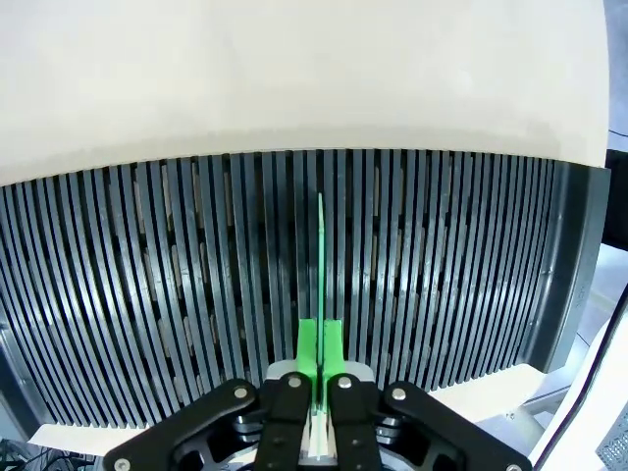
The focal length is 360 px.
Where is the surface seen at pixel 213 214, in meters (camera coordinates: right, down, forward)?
(-0.052, -0.016, 0.177)

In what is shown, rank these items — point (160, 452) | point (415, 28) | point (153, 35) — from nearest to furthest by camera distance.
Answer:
point (160, 452) < point (153, 35) < point (415, 28)

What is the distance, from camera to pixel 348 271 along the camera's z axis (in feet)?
0.669

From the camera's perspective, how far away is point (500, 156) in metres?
0.201

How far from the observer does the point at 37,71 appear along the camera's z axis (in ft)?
0.472

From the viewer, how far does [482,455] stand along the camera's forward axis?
71mm

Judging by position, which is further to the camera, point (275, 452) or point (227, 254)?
point (227, 254)

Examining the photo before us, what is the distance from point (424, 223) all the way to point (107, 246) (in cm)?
18.3

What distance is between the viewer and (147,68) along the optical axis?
0.163 m

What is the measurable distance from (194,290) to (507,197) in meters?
0.207

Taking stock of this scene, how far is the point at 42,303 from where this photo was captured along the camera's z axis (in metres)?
0.166

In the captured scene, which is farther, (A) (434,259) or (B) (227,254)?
(A) (434,259)

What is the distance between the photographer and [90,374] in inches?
7.31

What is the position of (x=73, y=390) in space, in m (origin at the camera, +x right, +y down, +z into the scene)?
(-0.168, 0.101, 0.189)

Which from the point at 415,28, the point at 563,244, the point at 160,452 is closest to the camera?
the point at 160,452

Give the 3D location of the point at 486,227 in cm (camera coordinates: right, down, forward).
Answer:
(11.5, -1.2, 21.5)

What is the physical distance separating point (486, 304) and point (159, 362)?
8.86 inches

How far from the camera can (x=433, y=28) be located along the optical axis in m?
0.187

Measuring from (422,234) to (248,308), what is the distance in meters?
0.112

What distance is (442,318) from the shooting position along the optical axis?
22.5 centimetres

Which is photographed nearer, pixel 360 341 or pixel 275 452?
pixel 275 452

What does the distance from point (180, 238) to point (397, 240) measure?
0.407ft

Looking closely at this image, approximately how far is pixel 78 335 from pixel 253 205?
13.7 centimetres
